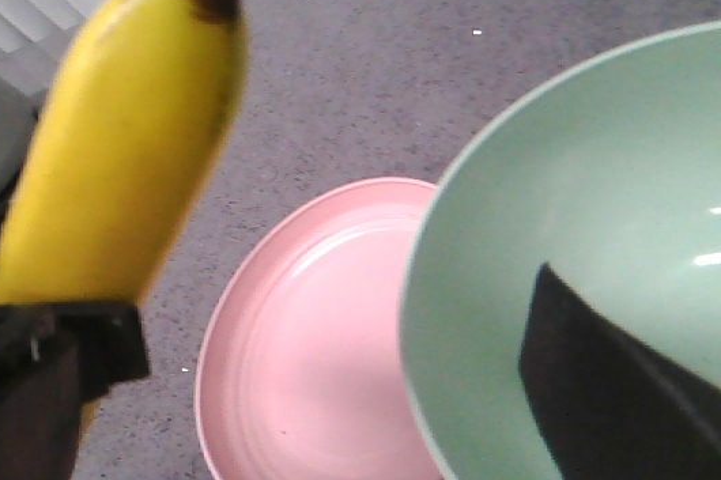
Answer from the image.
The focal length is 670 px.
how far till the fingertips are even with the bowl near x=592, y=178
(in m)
Close to 0.174m.

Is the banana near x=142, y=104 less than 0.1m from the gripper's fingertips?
yep

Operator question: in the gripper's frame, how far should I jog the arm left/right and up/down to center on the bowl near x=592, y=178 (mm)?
The gripper should go 130mm right and 38mm down.

